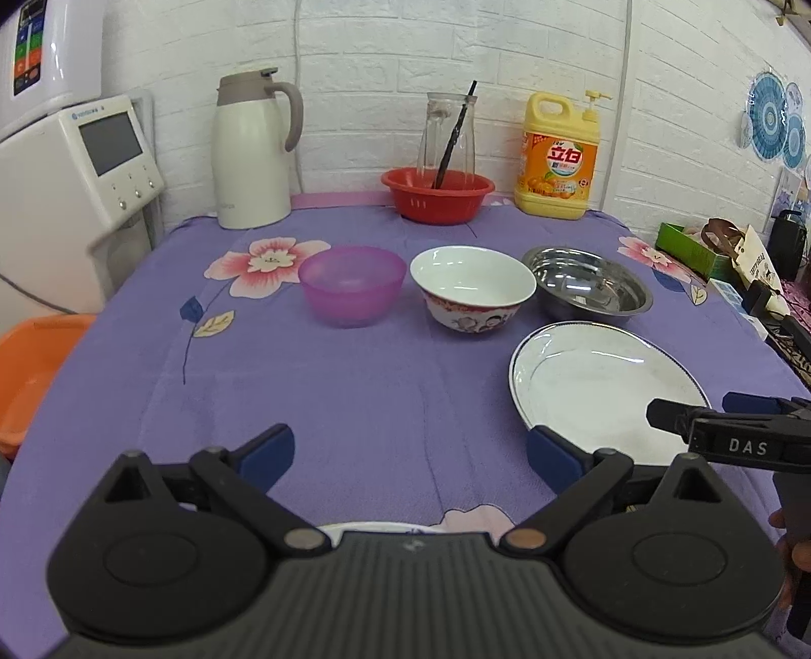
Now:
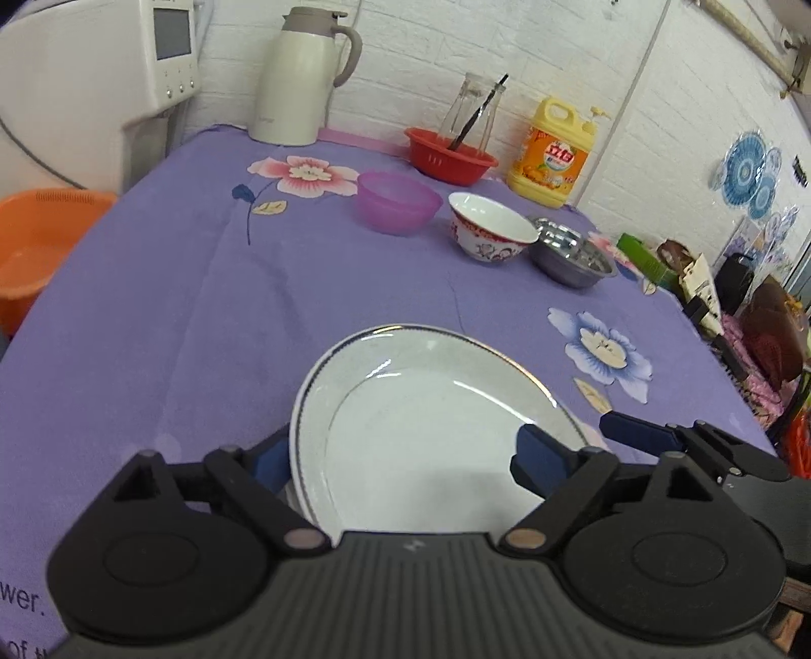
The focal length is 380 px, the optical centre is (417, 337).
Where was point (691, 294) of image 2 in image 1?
[748, 278]
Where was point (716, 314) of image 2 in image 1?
[778, 289]
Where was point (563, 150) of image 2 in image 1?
[567, 150]
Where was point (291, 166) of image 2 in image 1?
[252, 256]
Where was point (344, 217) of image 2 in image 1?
[297, 317]
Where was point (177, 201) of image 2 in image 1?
[126, 335]
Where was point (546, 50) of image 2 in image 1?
[517, 41]
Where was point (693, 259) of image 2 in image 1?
[742, 233]
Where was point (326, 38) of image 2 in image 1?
[264, 101]
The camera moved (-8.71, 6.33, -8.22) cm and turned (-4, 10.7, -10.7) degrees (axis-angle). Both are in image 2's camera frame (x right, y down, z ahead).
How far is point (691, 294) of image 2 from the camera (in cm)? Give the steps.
In image 1: (748, 278)
Lens distortion: too large to triangulate
Estimated depth ≈ 82.9 cm
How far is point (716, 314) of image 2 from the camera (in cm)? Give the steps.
In image 1: (778, 289)
Lens distortion: too large to triangulate
Estimated depth ≈ 89.9 cm
